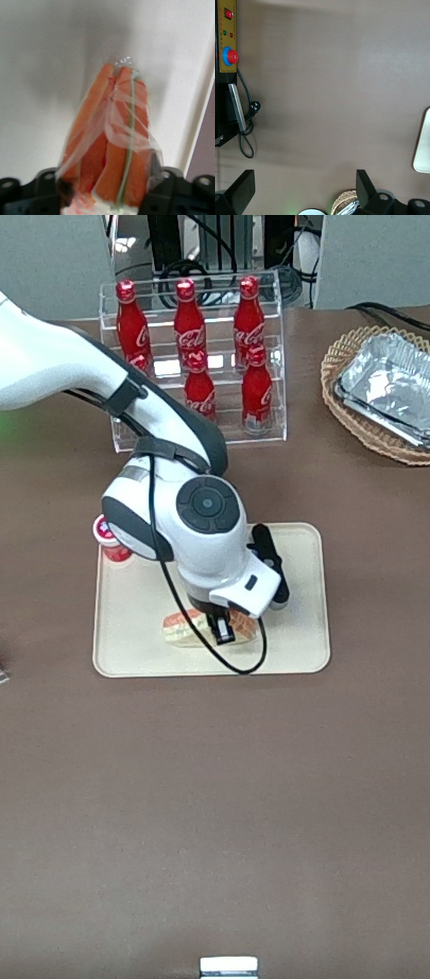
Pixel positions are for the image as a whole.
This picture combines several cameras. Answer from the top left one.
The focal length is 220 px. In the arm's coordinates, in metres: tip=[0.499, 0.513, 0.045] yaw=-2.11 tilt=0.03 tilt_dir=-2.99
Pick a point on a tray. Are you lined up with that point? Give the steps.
Tray: pixel (29, 27)
Going straight down, the gripper lands at: (117, 127)
Offset right in the picture ~ -0.073 m
Offset up in the picture ~ 0.094 m
Picture right, in the arm's axes = (cos(yaw), sin(yaw)) = (cos(-2.11), sin(-2.11)) = (-0.513, -0.858)
Picture up, in the arm's axes = (-sin(yaw), cos(yaw)) = (0.858, -0.513)
Move = offset right * picture right + offset up * picture up = -0.073 * (-0.513, -0.858) + 0.094 * (0.858, -0.513) = (0.118, 0.014) m
Target = tip + move = (0.499, 0.513) + (0.118, 0.014) = (0.617, 0.527) m
Distance to move = sqrt(0.118**2 + 0.014**2) = 0.119 m
Lined up (within 0.02 m)? 0.119 >= 0.02, so no
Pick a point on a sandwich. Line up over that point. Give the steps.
Sandwich: pixel (115, 136)
Going straight down, the gripper lands at: (117, 127)
Offset right in the picture ~ 0.003 m
Offset up in the picture ~ 0.028 m, ignoring height (the point only appears below the landing spot because of the viewpoint)
Picture right, in the arm's axes = (cos(yaw), sin(yaw)) = (cos(-2.11), sin(-2.11)) = (-0.513, -0.858)
Picture up, in the arm's axes = (-sin(yaw), cos(yaw)) = (0.858, -0.513)
Move = offset right * picture right + offset up * picture up = 0.003 * (-0.513, -0.858) + 0.028 * (0.858, -0.513) = (0.022, -0.017) m
Target = tip + move = (0.499, 0.513) + (0.022, -0.017) = (0.521, 0.496) m
Distance to move = sqrt(0.022**2 + (-0.017)**2) = 0.028 m
Already lined up (within 0.02 m)? 0.028 >= 0.02, so no
